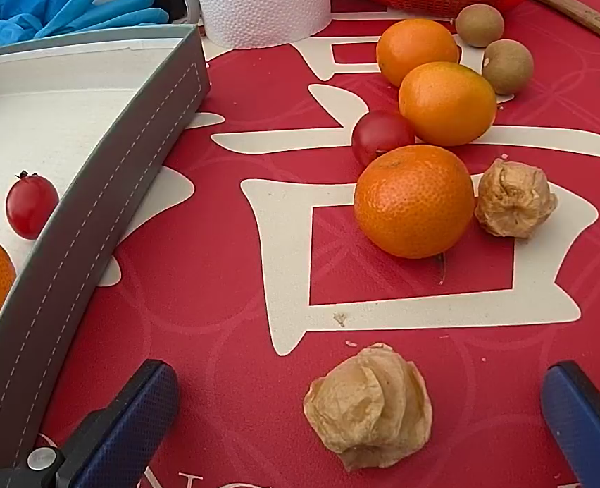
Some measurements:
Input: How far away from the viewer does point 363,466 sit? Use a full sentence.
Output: Point 363,466 has a depth from the camera of 8.9 cm.
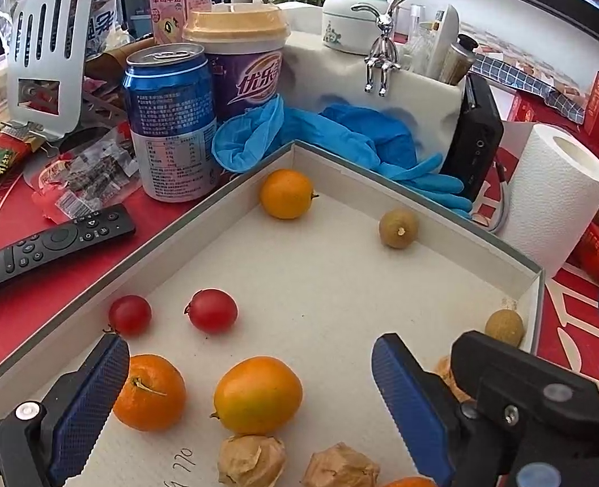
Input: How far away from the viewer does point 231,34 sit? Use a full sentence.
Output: Point 231,34 has a depth from the camera of 20.1 cm.
